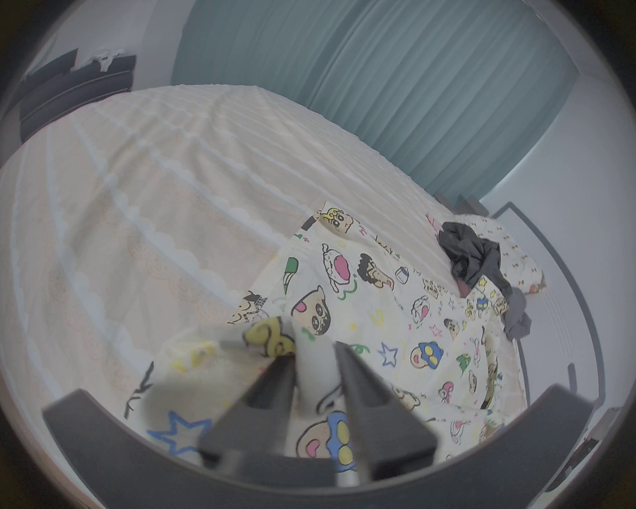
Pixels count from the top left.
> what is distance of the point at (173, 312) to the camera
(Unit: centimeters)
10 cm
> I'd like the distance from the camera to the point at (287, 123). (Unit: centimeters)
47 cm
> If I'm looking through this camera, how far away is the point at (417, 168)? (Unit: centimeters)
120 cm
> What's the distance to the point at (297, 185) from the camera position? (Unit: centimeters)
26 cm
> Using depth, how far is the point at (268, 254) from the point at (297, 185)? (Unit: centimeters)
15 cm
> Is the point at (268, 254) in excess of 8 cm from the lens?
Yes
